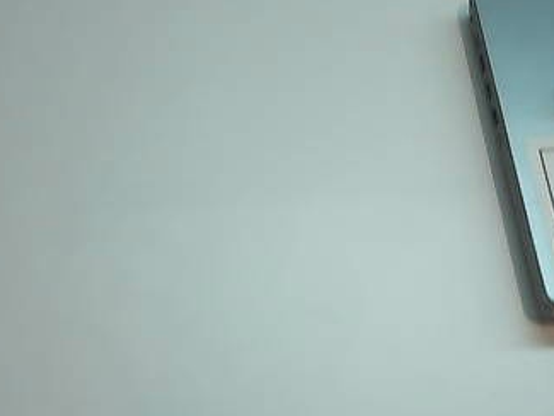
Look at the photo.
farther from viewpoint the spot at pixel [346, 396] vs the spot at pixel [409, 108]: The spot at pixel [409, 108].
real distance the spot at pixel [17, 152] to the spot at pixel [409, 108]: 8 in.
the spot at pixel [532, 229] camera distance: 14 in.
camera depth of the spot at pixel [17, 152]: 17 in.
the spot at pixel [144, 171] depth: 16 in.
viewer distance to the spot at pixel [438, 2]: 19 in.
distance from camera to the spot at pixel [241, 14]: 19 in.
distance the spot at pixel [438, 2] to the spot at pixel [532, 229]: 8 in.
